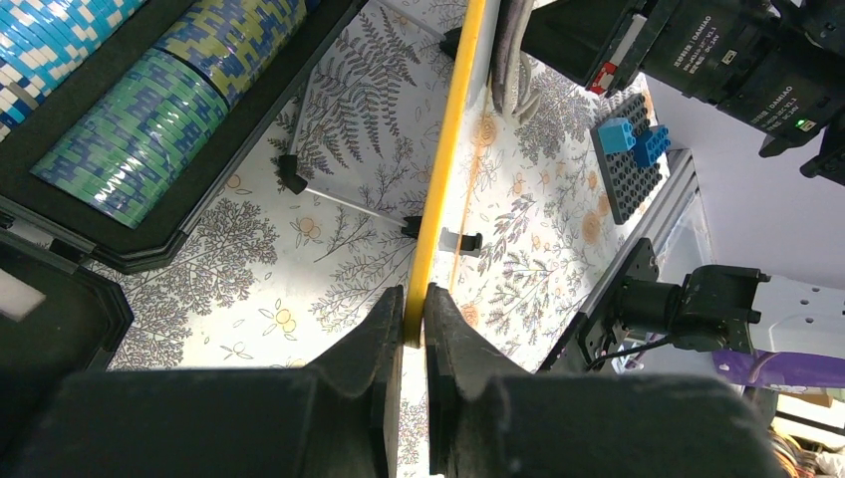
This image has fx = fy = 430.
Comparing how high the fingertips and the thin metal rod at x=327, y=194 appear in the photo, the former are lower.
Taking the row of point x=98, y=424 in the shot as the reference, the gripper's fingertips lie above it.
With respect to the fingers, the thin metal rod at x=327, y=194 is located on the left.
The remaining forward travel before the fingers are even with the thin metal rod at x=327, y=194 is 5 inches.
